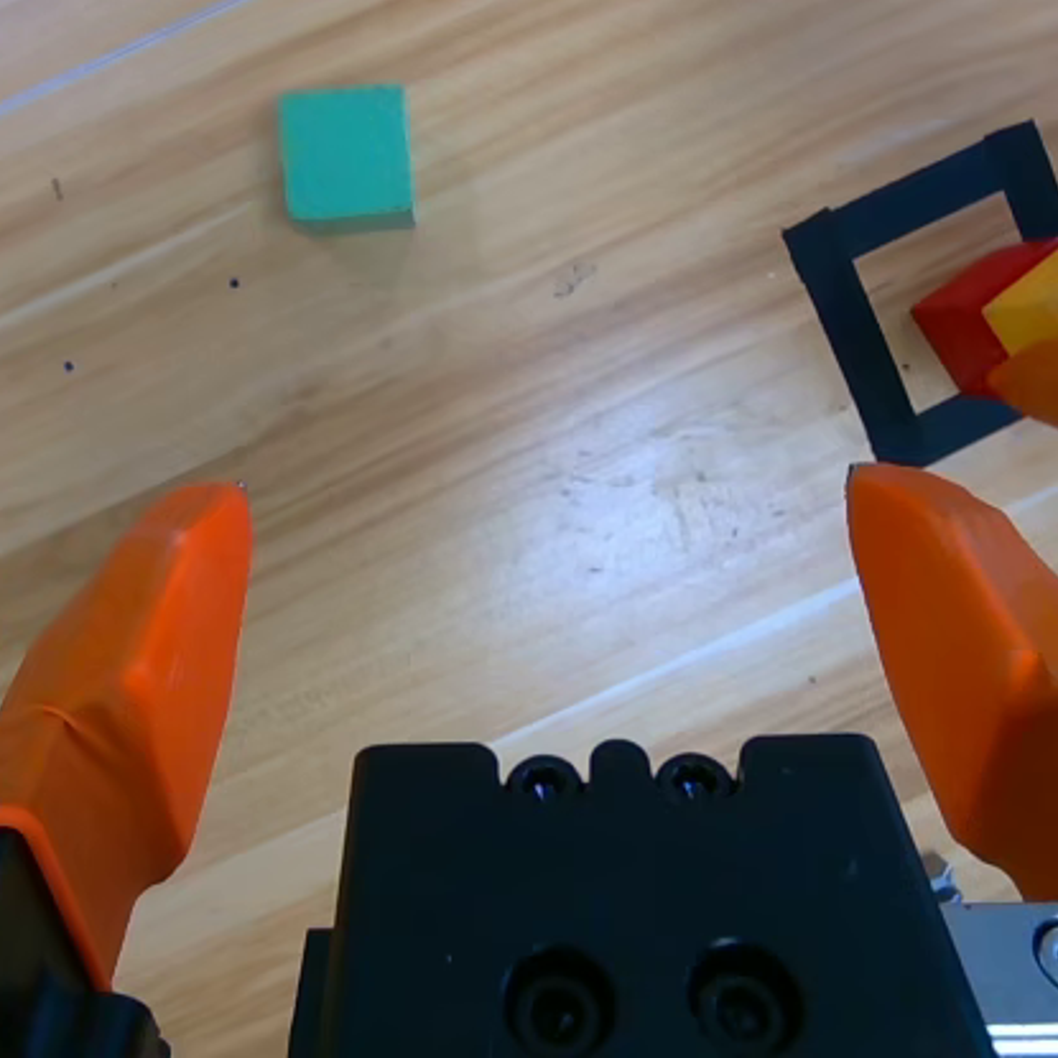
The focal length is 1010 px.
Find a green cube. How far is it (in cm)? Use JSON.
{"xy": [345, 151], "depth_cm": 31.9}
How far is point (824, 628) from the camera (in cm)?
38.0
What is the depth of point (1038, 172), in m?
0.369
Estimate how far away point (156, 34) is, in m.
0.352
